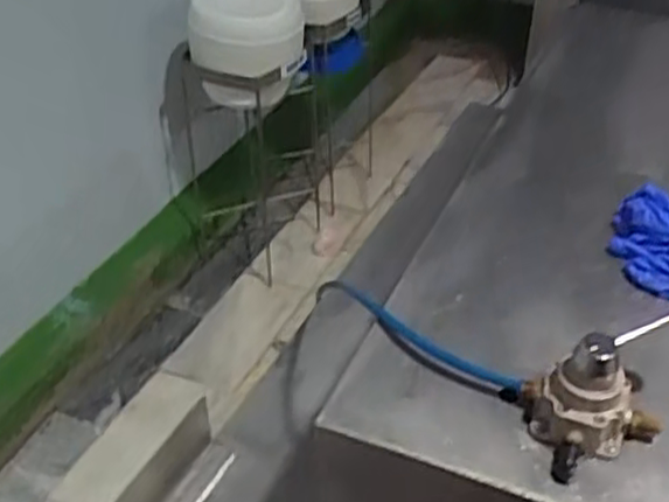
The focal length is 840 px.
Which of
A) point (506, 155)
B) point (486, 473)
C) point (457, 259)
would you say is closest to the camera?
point (486, 473)

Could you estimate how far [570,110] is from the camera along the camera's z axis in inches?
42.42

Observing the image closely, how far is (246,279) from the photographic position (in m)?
2.337

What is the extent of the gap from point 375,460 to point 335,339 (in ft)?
1.377

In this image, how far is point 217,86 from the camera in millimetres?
1993

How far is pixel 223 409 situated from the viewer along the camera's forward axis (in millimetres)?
2086

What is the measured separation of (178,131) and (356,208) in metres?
0.799

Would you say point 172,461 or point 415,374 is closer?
point 415,374

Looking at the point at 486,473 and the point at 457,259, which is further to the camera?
the point at 457,259

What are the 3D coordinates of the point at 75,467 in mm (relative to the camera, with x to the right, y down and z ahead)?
(-545, 456, 1783)

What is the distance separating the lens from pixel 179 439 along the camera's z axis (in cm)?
83.3

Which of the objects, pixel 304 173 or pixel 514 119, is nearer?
pixel 514 119

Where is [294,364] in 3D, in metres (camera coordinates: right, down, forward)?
(-0.048, 0.138, 1.020)

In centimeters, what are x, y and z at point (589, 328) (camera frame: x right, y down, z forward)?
(22.0, 6.7, 71.8)

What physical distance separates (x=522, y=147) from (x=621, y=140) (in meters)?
0.207

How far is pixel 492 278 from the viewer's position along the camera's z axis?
758mm

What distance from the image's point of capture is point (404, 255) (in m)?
1.186

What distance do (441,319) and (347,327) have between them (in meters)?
0.339

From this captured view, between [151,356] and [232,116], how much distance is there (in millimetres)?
653

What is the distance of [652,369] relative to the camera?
0.674 m

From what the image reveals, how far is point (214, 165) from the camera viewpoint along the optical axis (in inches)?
97.81

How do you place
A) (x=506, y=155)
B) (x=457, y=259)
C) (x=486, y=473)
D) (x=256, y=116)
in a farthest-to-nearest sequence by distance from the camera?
(x=256, y=116) > (x=506, y=155) > (x=457, y=259) > (x=486, y=473)

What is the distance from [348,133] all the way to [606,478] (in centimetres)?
237.5
